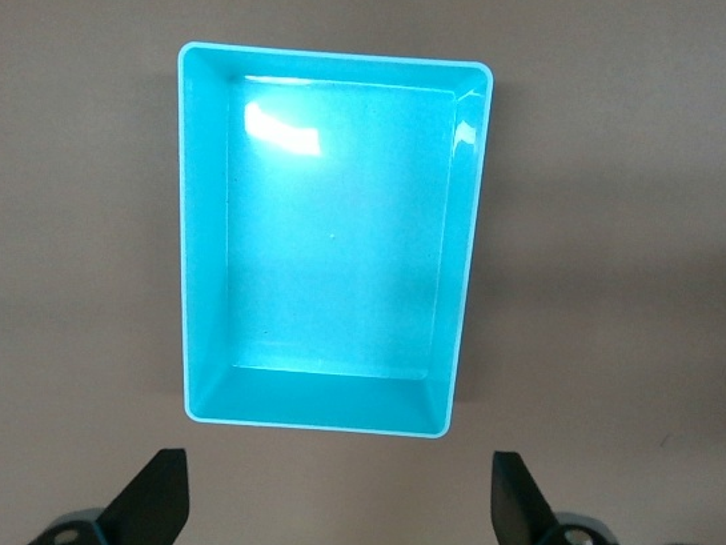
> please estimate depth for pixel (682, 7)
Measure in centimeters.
47
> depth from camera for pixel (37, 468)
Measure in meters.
0.60
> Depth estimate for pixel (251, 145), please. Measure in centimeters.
51
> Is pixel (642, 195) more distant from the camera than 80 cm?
nope
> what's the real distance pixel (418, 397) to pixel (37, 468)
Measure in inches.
18
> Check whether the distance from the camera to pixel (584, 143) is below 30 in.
yep
